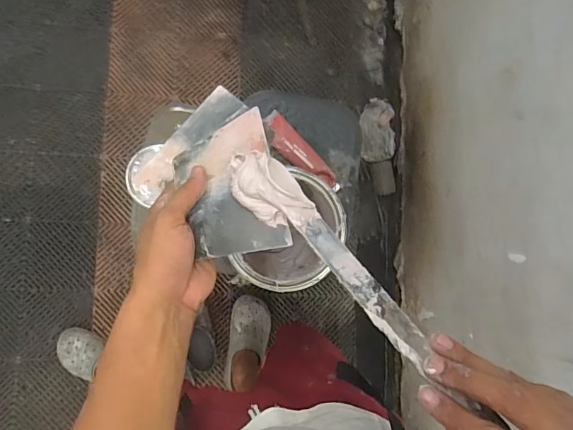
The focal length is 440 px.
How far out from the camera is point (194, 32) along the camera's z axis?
1.40 meters

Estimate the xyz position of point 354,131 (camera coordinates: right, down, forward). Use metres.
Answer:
(0.123, -0.154, 0.821)

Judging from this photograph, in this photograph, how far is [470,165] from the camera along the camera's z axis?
1124 mm

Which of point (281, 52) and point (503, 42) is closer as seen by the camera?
point (503, 42)

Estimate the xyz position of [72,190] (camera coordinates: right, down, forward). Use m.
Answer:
(-0.657, -0.076, 1.320)

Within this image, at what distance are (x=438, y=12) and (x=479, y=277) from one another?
75.8cm

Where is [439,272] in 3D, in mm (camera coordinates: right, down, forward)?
(426, 160, 1270)

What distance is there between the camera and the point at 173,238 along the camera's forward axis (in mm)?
365

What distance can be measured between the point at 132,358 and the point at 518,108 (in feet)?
3.01

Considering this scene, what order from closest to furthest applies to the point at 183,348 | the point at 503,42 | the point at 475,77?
1. the point at 183,348
2. the point at 503,42
3. the point at 475,77

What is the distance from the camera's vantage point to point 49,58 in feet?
4.38

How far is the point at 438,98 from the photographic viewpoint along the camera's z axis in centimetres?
128.3

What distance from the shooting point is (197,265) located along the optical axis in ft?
1.31

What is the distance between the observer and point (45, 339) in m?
1.27

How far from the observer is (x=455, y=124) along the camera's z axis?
119.3cm

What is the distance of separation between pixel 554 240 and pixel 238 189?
69.7 cm

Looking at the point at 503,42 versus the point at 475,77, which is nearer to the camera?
the point at 503,42

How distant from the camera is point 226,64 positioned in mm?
1391

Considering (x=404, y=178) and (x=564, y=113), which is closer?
(x=564, y=113)

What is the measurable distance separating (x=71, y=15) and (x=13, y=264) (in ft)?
2.57

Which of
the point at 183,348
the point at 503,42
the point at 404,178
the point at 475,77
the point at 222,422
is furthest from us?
the point at 404,178

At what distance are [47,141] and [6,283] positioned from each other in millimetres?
438

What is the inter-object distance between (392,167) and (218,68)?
691mm
